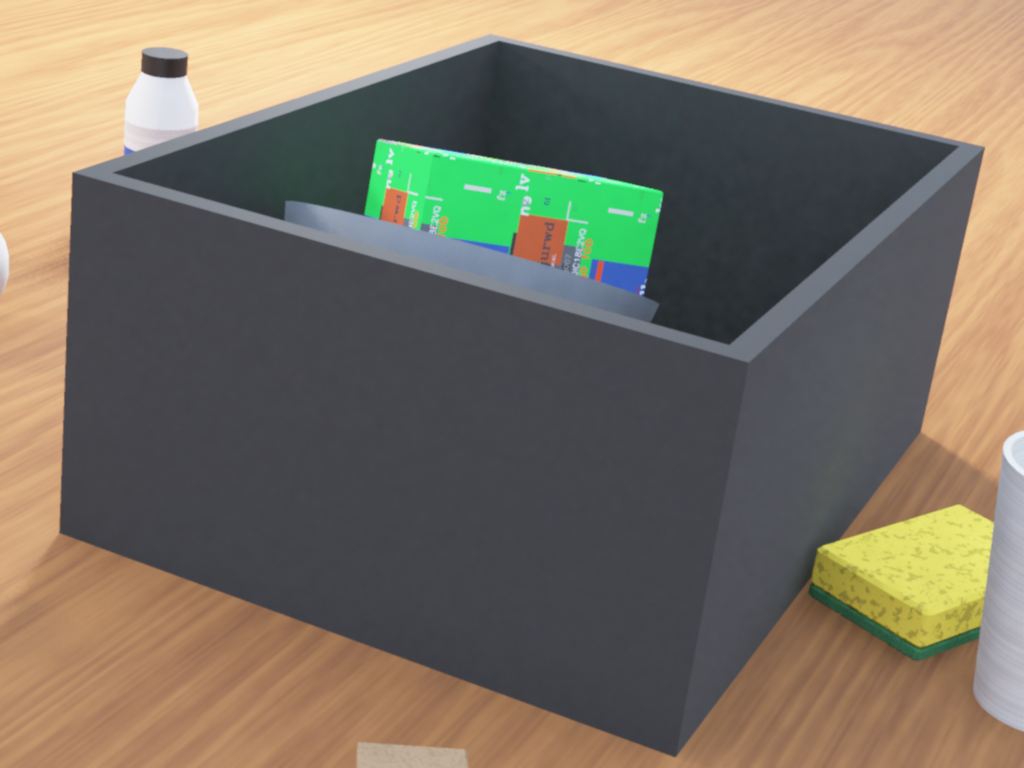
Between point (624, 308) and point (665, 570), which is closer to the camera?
point (665, 570)

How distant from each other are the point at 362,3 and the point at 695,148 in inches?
37.70

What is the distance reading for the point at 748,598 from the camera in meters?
0.80

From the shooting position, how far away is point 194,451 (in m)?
0.81

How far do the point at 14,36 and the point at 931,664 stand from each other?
1118 mm

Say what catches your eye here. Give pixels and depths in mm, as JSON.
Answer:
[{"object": "sponge", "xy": [911, 580], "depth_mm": 864}]

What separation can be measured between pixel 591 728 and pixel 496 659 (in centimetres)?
4.8

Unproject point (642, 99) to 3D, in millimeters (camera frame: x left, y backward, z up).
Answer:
(-75, -1095, 163)

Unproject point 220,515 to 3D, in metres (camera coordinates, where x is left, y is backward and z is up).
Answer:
(0.125, -0.817, -0.056)

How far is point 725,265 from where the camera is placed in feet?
3.62

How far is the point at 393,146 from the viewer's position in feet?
2.87

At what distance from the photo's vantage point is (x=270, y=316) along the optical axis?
30.46 inches

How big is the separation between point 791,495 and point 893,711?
3.96 inches

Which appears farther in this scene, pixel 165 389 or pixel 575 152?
pixel 575 152

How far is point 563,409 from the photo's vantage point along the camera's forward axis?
2.389ft

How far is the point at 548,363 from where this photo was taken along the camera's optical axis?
72.5 centimetres

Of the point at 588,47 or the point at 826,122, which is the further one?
the point at 588,47

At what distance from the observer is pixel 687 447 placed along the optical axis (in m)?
0.71
